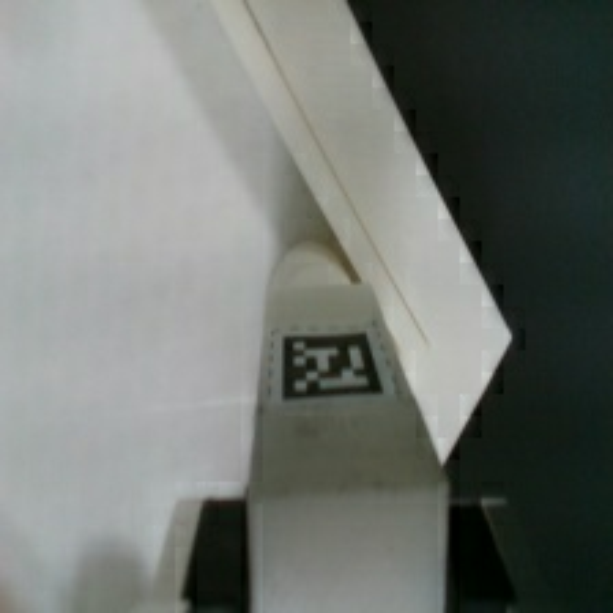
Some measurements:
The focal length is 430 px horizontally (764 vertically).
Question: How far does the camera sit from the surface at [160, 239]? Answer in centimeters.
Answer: approx. 14.9 cm

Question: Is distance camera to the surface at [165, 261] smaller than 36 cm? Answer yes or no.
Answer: yes

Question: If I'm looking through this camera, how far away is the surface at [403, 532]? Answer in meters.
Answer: approx. 0.061 m

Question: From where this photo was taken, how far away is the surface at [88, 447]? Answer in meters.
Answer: approx. 0.156 m

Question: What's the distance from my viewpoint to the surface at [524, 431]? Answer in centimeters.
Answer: approx. 17.7 cm

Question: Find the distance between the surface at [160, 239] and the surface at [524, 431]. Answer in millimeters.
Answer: approx. 148 mm

